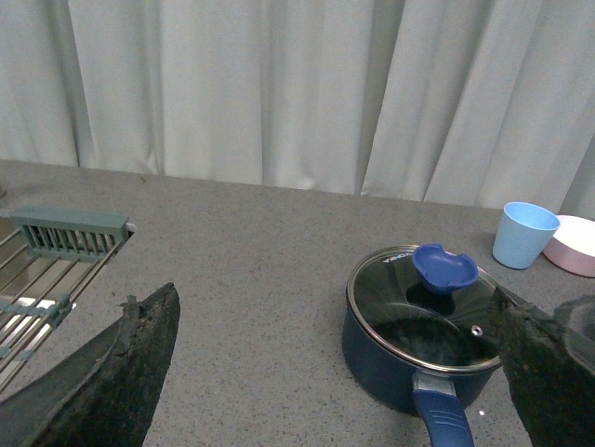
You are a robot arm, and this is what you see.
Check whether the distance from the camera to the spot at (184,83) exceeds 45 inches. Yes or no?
No.
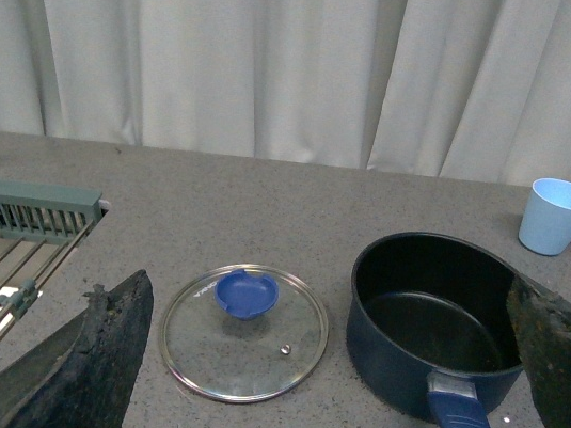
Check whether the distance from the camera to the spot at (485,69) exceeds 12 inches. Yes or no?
Yes.
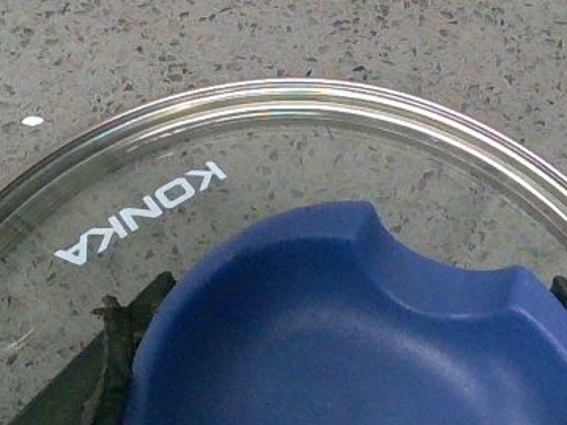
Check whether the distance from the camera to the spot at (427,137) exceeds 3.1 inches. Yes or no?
Yes.
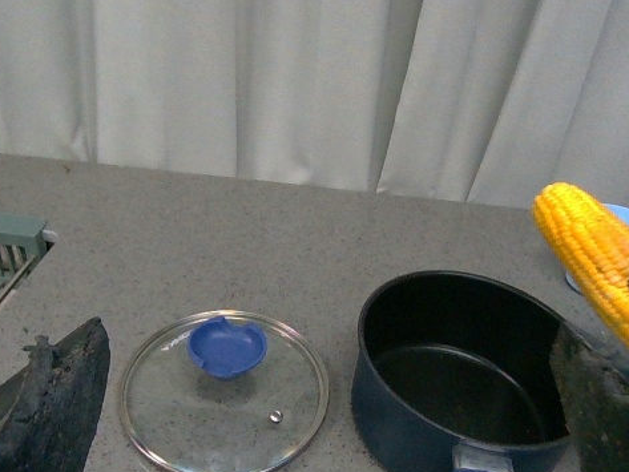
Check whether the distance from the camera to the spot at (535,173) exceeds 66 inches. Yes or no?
No.
